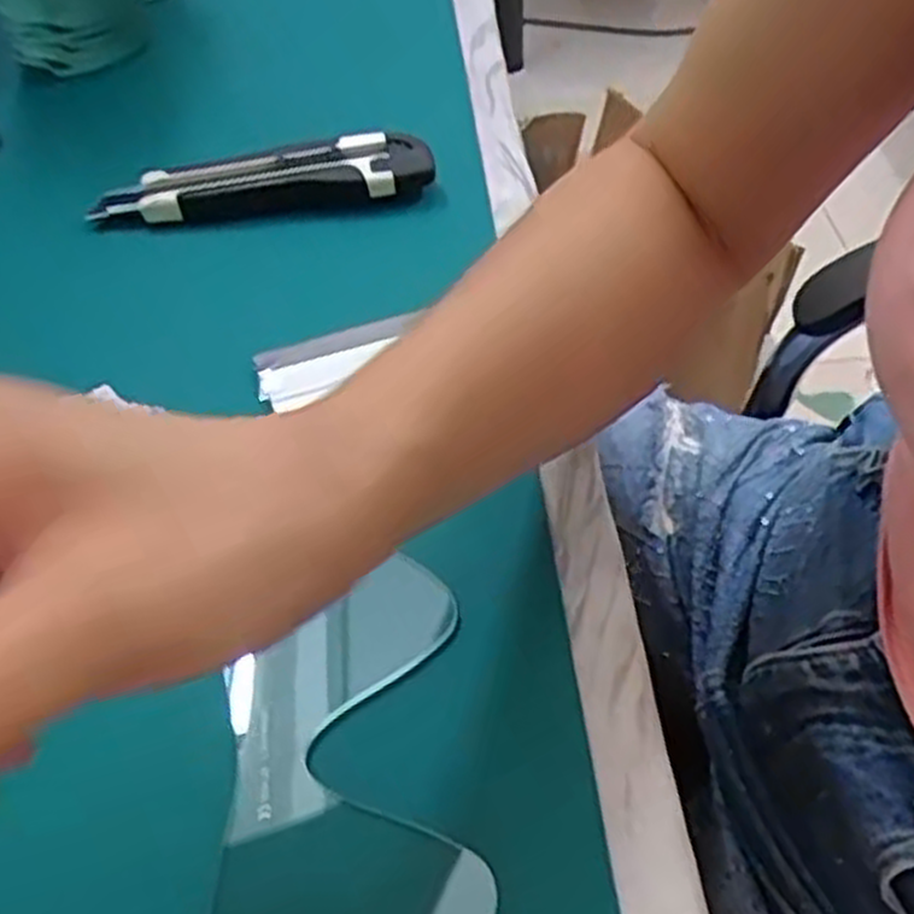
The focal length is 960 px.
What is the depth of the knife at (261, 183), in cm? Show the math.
Edges: (87, 220), (432, 156)
Real size across the line of sight ≈ 17.2 cm
Size in the image = √((432 − 87)² + (220 − 156)²) = 351 px
Depth = focal length × real size ÷ size in the image = 960 × 17.2 ÷ 351 = 47.0 cm
